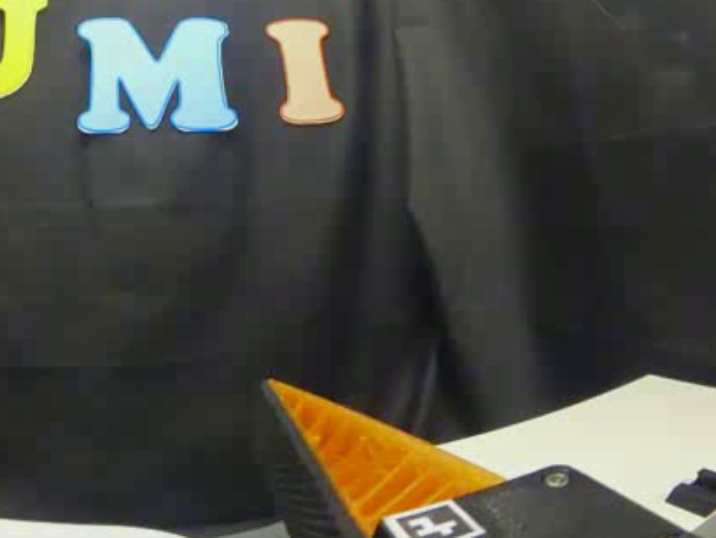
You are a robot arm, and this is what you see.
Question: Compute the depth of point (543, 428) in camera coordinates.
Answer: roughly 652 millimetres

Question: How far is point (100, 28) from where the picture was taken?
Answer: roughly 1047 millimetres

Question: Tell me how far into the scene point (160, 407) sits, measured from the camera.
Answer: roughly 1096 millimetres

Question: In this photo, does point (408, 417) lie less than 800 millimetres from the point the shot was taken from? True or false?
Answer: false

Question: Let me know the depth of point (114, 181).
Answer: roughly 1053 millimetres

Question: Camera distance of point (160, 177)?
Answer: roughly 1099 millimetres

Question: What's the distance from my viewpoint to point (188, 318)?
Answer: roughly 1122 millimetres

